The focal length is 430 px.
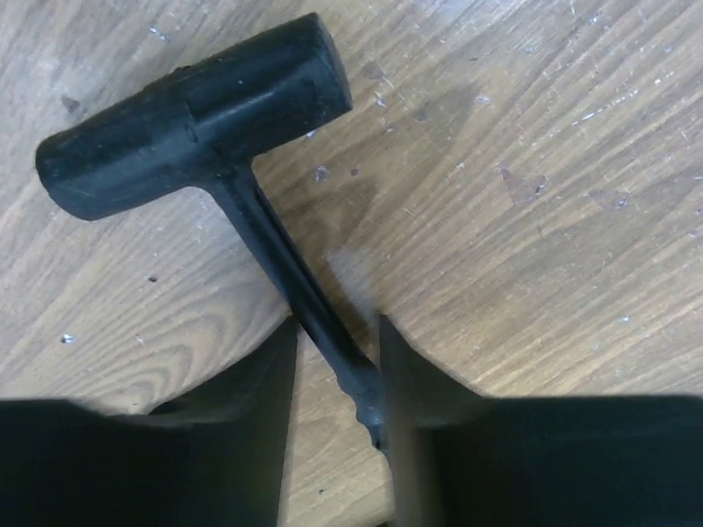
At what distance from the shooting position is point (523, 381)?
6.90 inches

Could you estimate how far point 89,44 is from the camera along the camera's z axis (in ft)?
0.325

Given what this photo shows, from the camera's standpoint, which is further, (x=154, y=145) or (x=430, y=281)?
(x=430, y=281)

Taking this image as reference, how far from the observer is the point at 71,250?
5.15 inches

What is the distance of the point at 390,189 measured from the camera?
124 millimetres

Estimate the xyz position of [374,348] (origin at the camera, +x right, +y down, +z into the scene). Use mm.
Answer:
(7, 31, 159)

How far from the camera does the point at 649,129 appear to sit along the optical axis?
11.7cm

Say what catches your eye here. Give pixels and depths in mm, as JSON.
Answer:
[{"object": "black hammer", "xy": [198, 121], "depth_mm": 90}]

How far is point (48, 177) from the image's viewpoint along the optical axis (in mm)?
96

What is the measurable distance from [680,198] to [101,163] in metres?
0.159

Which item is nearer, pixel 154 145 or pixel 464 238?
pixel 154 145

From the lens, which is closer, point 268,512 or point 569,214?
point 268,512

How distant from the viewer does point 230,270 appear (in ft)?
0.451

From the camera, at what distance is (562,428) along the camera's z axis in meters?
0.033

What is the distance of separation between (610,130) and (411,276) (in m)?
0.070

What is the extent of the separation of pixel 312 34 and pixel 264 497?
90mm

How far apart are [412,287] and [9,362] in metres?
0.149

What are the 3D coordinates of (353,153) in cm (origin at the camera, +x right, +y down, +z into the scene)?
(0.0, -3.1, 11.7)
